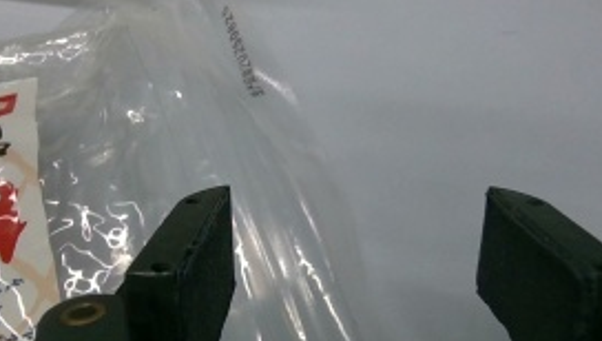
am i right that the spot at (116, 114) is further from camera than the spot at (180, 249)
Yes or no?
yes

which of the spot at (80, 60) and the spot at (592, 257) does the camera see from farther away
the spot at (80, 60)

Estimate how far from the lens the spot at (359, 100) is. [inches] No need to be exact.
7 in

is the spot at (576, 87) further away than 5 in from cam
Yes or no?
yes

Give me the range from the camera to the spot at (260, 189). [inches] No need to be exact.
6 in

